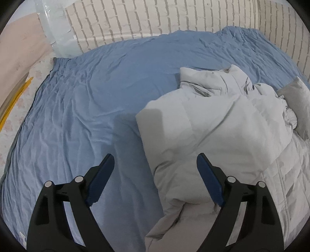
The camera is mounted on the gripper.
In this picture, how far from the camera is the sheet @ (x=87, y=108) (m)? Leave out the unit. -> 0.341
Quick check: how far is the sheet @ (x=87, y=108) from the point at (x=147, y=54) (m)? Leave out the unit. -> 0.397
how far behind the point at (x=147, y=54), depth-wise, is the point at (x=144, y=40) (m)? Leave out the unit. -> 0.161
